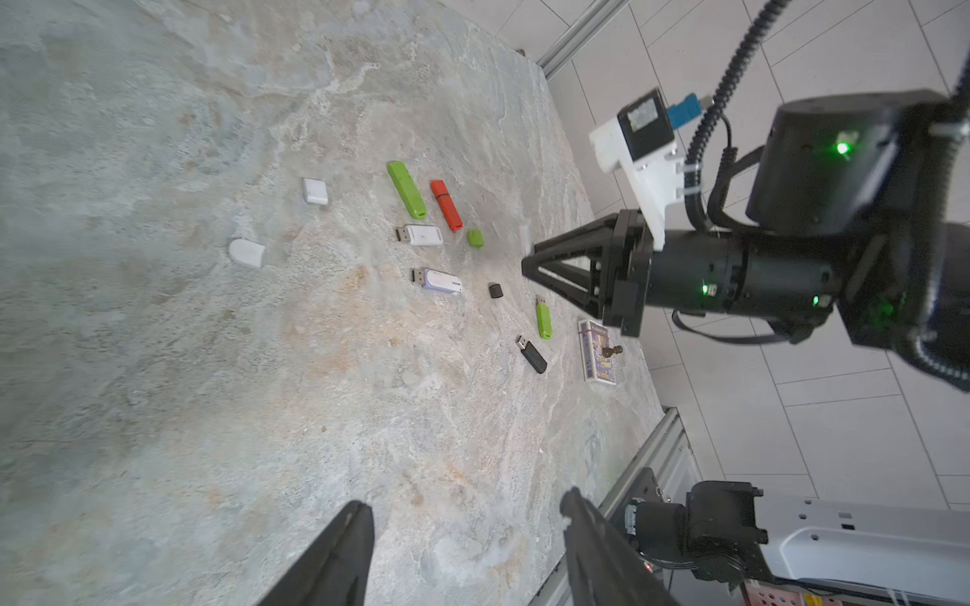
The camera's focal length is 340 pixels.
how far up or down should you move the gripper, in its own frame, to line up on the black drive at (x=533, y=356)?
Shift 13.4 centimeters down.
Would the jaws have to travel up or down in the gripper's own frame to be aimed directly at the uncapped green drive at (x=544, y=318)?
Shift down.
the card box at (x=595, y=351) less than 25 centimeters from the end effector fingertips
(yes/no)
no
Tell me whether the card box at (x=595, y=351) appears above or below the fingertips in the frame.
The card box at (x=595, y=351) appears above the fingertips in the frame.
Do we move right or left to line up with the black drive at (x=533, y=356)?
From what I can see, right.
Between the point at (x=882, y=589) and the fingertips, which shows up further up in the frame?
The fingertips are further up in the frame.
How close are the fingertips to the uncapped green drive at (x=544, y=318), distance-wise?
I'd put it at 36.3 centimeters.
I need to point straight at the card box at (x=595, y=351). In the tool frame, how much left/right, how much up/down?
You'd move 18.3 centimeters right and 17.7 centimeters down.
